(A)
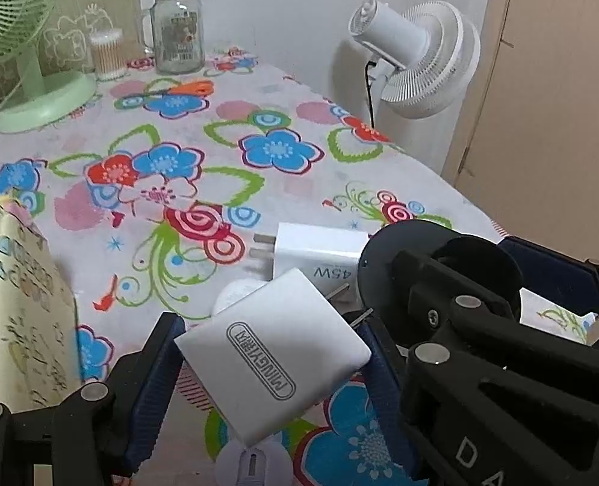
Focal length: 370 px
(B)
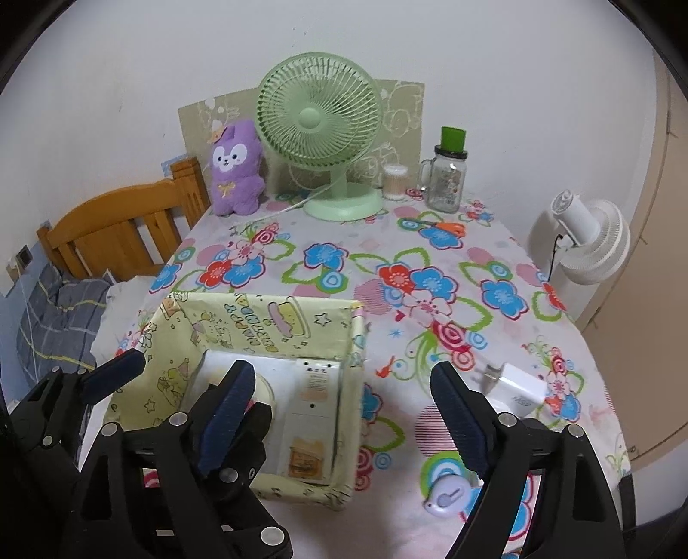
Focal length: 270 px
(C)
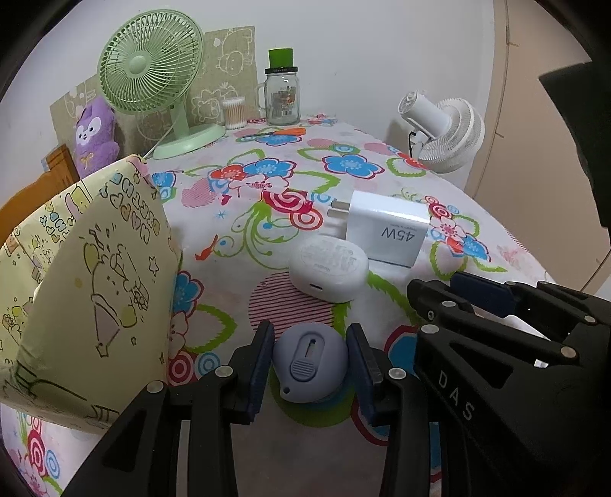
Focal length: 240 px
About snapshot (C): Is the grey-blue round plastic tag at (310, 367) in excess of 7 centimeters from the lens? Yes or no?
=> yes
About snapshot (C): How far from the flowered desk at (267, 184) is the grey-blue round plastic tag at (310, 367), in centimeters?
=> 21.6 centimeters
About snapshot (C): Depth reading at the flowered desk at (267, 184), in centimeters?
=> 25.8 centimeters
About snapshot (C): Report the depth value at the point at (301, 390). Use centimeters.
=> 10.0 centimeters
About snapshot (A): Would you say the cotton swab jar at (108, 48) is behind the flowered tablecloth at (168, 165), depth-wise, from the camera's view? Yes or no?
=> yes
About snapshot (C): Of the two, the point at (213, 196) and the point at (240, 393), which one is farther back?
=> the point at (213, 196)
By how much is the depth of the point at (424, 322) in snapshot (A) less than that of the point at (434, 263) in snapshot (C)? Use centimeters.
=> 6.9 centimeters
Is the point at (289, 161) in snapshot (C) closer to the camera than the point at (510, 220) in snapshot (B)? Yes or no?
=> yes
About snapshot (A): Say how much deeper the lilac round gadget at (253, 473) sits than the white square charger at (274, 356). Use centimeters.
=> 5.6 centimeters
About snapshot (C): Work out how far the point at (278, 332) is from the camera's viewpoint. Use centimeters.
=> 13.8 centimeters
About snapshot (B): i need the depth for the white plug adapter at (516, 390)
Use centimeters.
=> 20.1 centimeters
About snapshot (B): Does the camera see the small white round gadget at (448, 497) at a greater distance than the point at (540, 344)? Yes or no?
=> no
